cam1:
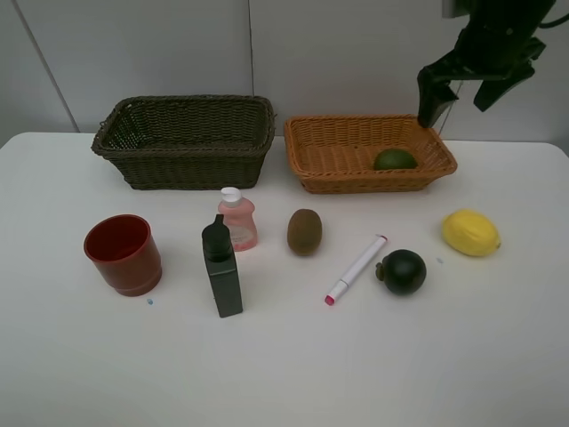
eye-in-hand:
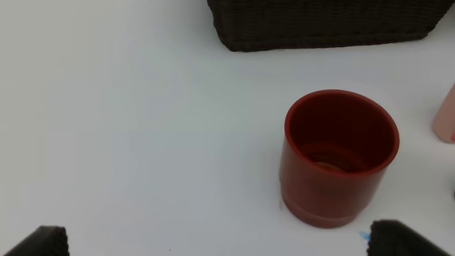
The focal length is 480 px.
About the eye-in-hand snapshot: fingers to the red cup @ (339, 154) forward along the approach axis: 29.2 centimeters.
